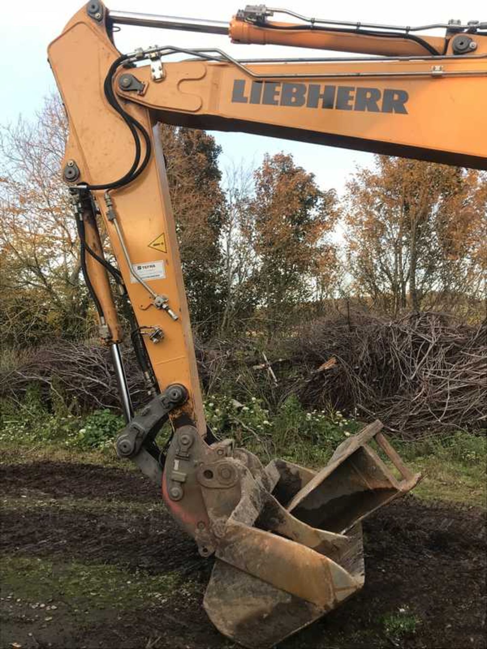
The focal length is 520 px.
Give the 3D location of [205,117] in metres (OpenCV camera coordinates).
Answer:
(-0.23, -1.26, 3.19)

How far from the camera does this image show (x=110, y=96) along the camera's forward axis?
3.21 metres

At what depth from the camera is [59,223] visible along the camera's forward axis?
1316 cm

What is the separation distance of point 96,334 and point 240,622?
9.38m

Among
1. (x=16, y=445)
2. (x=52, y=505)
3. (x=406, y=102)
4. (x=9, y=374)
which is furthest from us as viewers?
(x=9, y=374)

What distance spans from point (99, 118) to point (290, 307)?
11381 millimetres

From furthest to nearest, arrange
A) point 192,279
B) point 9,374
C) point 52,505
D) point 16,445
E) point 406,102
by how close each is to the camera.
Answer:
point 192,279, point 9,374, point 16,445, point 52,505, point 406,102

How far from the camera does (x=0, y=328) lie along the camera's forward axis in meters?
12.5

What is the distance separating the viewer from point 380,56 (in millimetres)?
3031

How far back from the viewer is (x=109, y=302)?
344 cm

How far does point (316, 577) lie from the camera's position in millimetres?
2357

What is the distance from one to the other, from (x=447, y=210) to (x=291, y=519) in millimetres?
14072

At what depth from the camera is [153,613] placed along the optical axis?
2.96 m

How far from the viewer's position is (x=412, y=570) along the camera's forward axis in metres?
3.51

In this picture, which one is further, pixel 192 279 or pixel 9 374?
pixel 192 279

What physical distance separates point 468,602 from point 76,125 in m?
3.75

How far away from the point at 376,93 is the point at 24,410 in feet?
22.7

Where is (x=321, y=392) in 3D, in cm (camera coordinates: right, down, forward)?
(112, 98, 755)

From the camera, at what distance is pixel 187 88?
3154 millimetres

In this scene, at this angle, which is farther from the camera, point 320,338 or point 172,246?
point 320,338

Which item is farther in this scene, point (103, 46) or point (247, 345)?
point (247, 345)

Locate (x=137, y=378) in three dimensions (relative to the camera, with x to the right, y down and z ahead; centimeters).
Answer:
(-156, 79, 770)

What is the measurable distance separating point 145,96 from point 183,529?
2.57 m
